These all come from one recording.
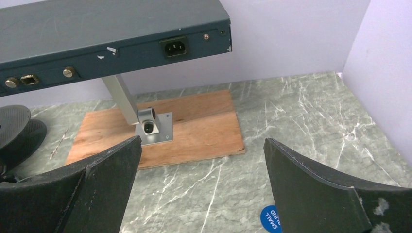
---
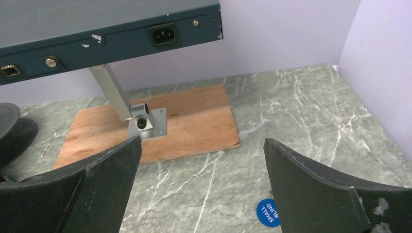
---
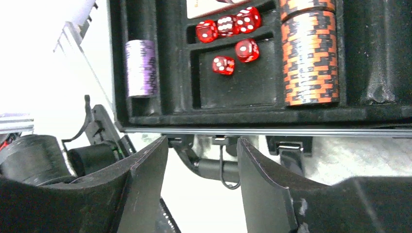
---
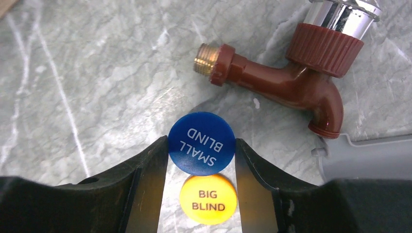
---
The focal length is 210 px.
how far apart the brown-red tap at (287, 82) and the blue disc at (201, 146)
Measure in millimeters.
roughly 70 mm
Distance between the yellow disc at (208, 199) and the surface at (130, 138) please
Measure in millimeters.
I'd say 83 mm.
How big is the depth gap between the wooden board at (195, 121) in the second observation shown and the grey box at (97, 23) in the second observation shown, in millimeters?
Around 297 mm, I think.
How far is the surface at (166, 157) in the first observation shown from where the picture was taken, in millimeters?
Close to 494 mm.
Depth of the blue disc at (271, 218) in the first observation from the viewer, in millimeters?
385 mm, roughly.
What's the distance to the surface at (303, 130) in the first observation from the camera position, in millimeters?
Looks like 513 mm.
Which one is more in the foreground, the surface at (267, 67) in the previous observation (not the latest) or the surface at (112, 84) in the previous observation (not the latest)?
Going with the surface at (267, 67) in the previous observation (not the latest).
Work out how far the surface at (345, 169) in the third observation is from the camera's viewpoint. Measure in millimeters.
185 mm, roughly.
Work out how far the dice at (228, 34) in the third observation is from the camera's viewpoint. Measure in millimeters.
216 mm, roughly.
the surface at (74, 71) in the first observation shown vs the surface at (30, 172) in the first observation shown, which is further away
It's the surface at (30, 172) in the first observation shown.
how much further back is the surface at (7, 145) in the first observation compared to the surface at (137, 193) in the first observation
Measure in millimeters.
It's 73 mm deeper.
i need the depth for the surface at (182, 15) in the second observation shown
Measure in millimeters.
Approximately 235 mm.
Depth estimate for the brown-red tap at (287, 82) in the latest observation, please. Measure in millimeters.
Looks like 131 mm.
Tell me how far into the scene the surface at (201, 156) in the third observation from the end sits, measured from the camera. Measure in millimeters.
Looks like 477 mm.
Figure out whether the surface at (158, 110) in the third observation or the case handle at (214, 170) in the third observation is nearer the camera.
It's the case handle at (214, 170) in the third observation.
